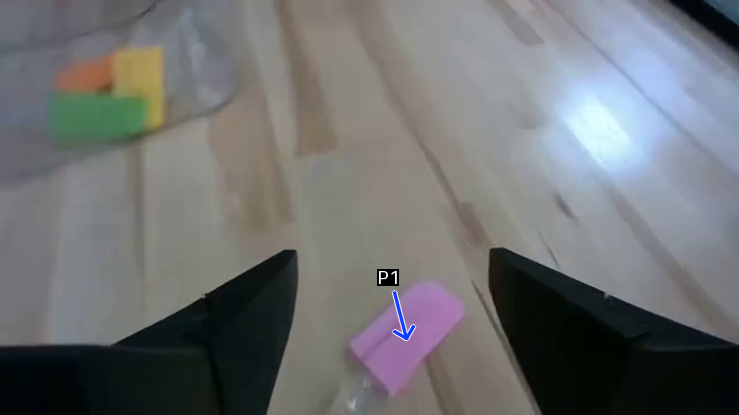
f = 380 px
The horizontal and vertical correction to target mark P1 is 0.9 cm to the right and 7.5 cm down.
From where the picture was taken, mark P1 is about 19.2 cm away.
